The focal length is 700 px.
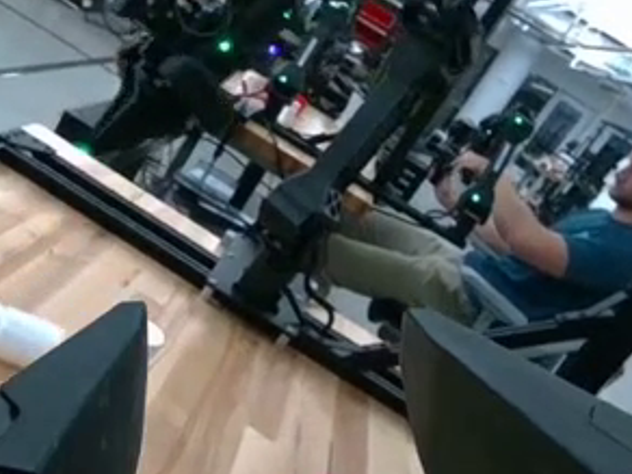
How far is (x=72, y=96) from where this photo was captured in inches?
158.67

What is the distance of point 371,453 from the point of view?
0.758 meters

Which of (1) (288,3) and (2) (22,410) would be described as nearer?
(2) (22,410)

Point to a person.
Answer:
[563, 239]

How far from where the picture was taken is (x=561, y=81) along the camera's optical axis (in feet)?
16.767

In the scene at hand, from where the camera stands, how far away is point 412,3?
28.22 inches

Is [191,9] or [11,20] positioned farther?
[11,20]

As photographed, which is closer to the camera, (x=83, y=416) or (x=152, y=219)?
(x=83, y=416)

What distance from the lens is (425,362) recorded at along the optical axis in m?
0.100

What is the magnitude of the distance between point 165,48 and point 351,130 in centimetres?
30.0

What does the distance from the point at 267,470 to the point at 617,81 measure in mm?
5057

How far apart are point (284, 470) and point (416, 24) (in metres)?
0.480

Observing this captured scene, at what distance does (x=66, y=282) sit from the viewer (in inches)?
26.99

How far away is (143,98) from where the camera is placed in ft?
1.822

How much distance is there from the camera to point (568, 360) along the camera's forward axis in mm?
854

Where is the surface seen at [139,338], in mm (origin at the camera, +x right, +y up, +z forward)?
(-24, -14, 91)

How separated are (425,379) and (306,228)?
717 mm

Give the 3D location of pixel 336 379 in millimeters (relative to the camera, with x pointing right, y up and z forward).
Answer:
(21, -171, 855)
